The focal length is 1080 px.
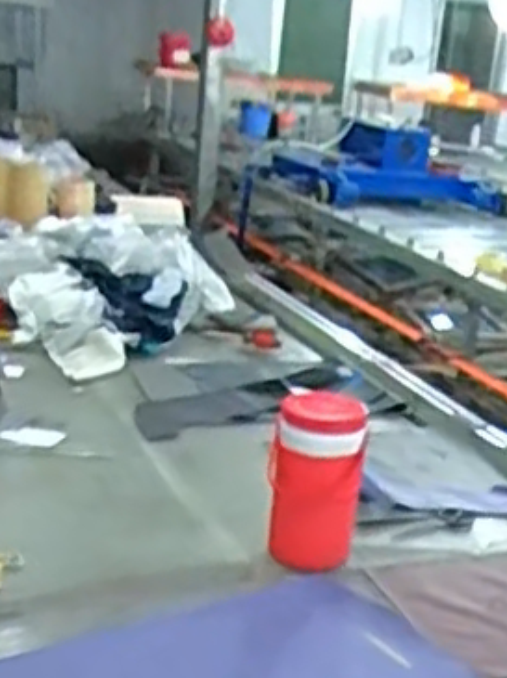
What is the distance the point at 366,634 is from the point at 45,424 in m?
0.985

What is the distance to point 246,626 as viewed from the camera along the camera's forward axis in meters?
1.424

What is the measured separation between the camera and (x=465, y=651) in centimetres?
144.5

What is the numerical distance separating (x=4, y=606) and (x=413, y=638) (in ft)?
1.906

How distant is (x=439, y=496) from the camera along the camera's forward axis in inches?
78.71

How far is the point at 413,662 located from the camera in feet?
4.527

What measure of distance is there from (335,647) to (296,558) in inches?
11.60

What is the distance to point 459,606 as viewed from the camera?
1.557 metres

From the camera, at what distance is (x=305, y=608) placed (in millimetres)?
1493

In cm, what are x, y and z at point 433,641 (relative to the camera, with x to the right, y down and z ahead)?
(25.0, 42.0, 145.1)

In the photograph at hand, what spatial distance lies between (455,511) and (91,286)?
4.478 ft

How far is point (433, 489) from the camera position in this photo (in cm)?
203.3

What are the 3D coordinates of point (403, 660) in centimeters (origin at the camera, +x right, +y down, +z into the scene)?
(19.8, 42.5, 138.1)

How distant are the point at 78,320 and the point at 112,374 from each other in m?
0.300

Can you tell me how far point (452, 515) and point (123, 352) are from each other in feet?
3.471

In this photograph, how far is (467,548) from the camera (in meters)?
1.781

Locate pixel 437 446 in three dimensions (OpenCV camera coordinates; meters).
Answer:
(0.382, 0.225, 2.217)

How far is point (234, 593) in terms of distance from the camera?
5.084 feet

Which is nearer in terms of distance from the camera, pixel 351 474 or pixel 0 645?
pixel 0 645
